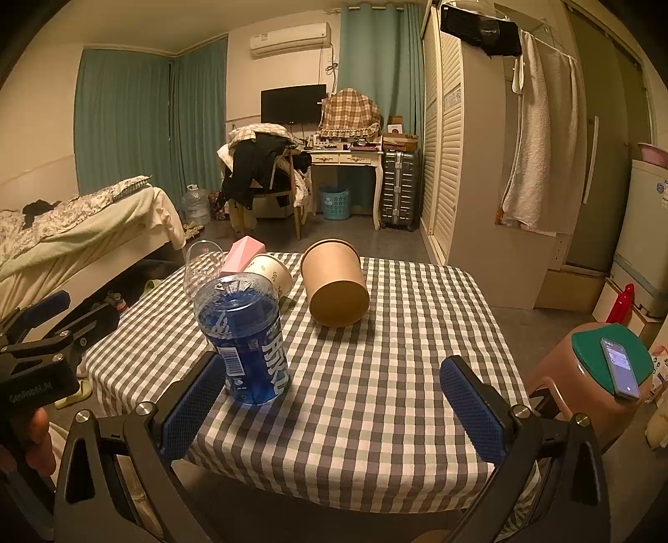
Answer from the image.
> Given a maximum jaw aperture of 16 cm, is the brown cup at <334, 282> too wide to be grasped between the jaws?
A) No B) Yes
A
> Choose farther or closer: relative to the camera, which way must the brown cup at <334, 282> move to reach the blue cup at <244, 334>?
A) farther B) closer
B
